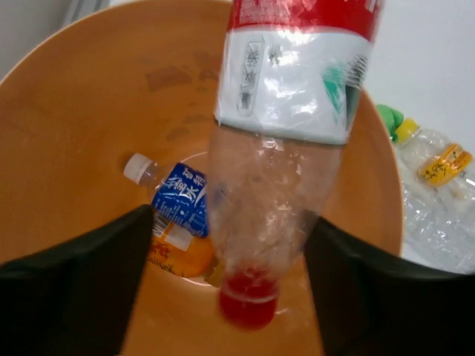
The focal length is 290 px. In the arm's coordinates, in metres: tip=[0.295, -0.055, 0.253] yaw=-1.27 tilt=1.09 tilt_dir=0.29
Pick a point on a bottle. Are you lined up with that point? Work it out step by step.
Bottle: at (295, 58)
Going straight down, the gripper lands at: (225, 213)
Error right in the image ≈ 0.026 m
Error up in the image ≈ 0.049 m
Image right, in the arm's axes = (cos(yaw), sin(yaw)) = (cos(-1.27), sin(-1.27)) = (0.296, -0.955)
Image up, in the arm's axes = (-sin(yaw), cos(yaw)) = (0.955, 0.296)
Move = error right × image right + error up × image up = 0.026 × (0.296, -0.955) + 0.049 × (0.955, 0.296) = (0.054, -0.010) m
Target = tip + move = (0.295, -0.055) + (0.054, -0.010) = (0.349, -0.065) m
Length of the move = √(0.054² + (-0.010)²) = 0.055 m
Lined up (within 0.02 m)? 0.055 ≥ 0.02, so no
